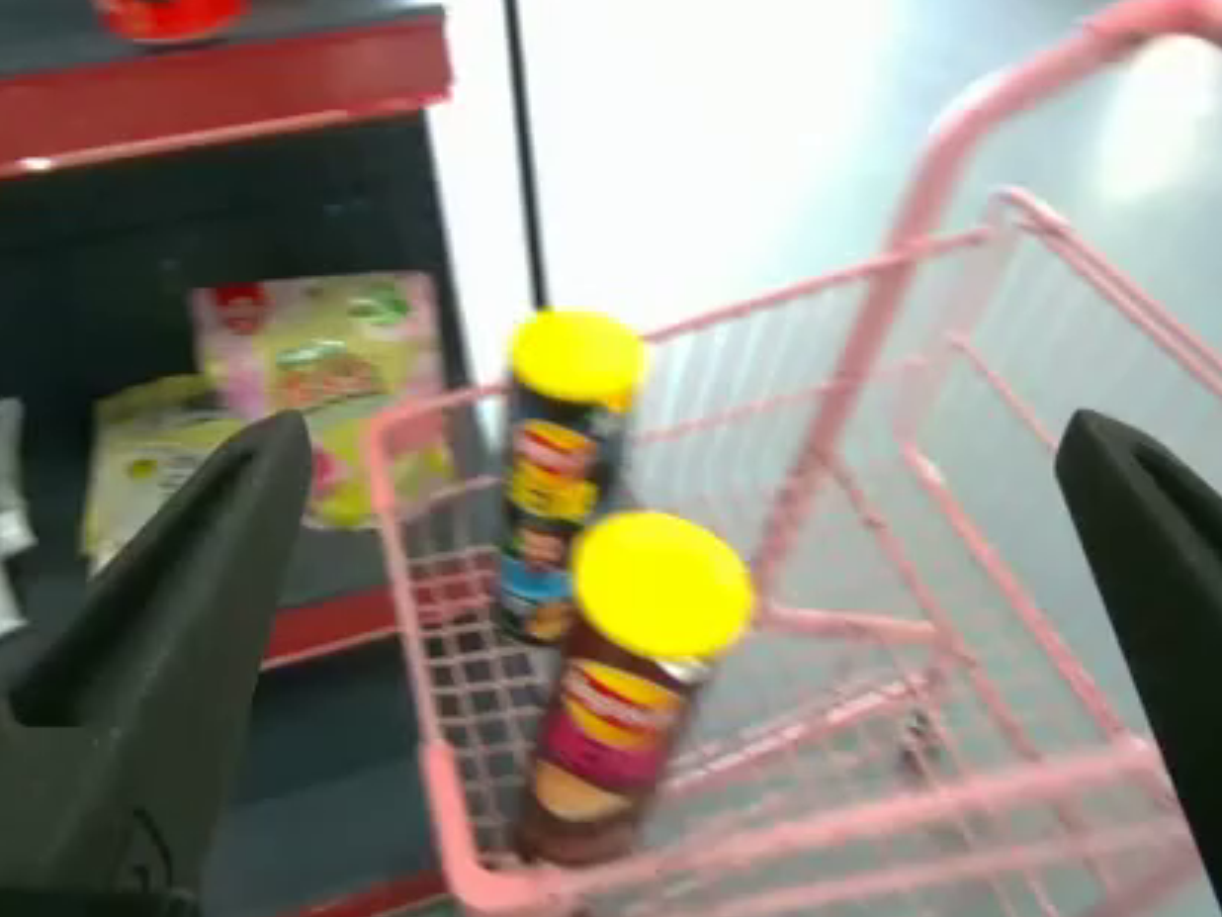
* **farther item, the yellow lid at (662, 583) vs the can at (579, 354):** the can
* **the yellow lid at (662, 583) width:** 0.07 metres
